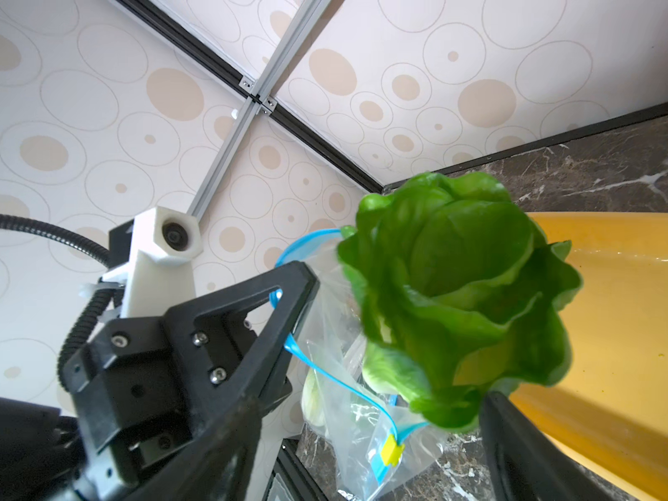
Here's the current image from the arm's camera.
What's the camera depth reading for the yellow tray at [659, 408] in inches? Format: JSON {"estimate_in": 11.4}
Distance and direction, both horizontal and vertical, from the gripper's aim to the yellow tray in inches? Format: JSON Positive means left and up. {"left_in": -11.7, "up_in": -7.0}
